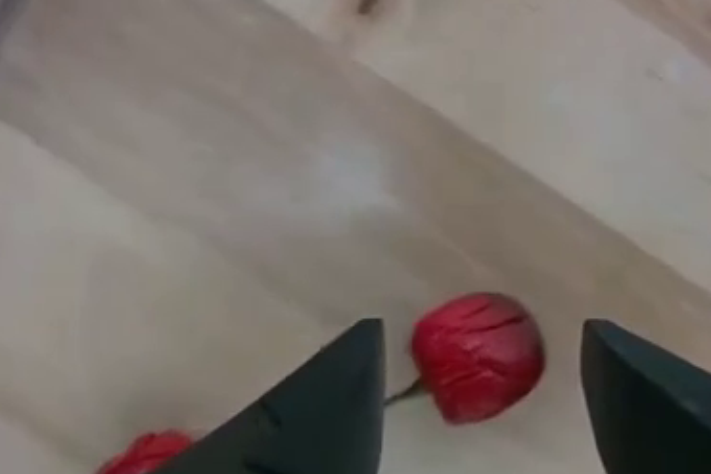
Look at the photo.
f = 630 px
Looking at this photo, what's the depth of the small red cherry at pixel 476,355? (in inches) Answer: 4.4
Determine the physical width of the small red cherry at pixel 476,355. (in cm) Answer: 2.4
